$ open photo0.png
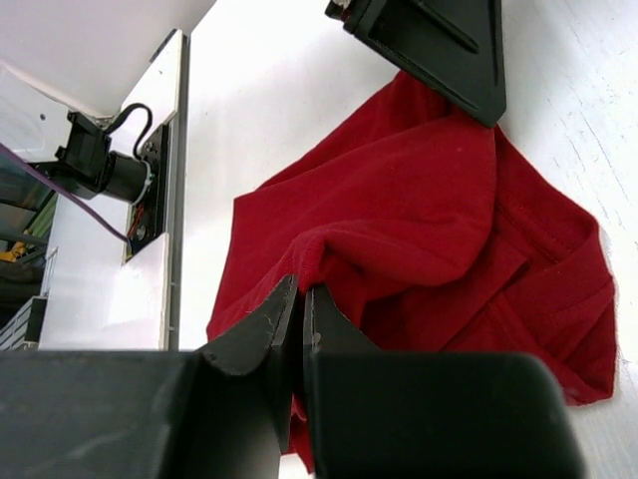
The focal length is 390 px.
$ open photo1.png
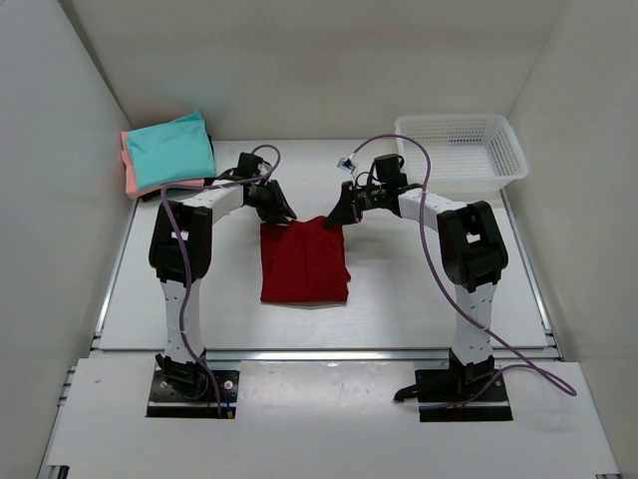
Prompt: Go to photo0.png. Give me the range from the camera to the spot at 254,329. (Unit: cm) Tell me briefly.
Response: It's 9.4 cm away.

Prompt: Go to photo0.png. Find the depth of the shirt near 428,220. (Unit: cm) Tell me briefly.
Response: Estimated at 21.7 cm.

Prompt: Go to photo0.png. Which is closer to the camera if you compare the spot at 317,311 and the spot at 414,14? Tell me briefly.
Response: It's the spot at 317,311.

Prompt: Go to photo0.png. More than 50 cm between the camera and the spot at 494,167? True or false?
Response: False

